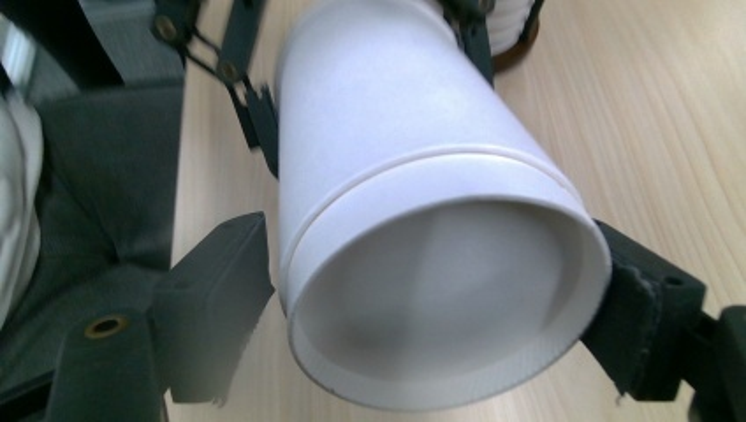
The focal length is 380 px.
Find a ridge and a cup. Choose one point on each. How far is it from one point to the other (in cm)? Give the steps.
Ridge: pixel (423, 153), depth ~ 6.4 cm
Cup: pixel (440, 291), depth ~ 7.9 cm
Difference across the image ~ 2.7 cm
Depth difference = 7.9 - 6.4 = 1.5 cm
Distance = sqrt(difference across the image**2 + depth difference**2) = sqrt(2.7**2 + 1.5**2) = 3.1 cm
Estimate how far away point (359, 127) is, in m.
0.073
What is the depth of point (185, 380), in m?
0.068
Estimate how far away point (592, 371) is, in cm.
21.8
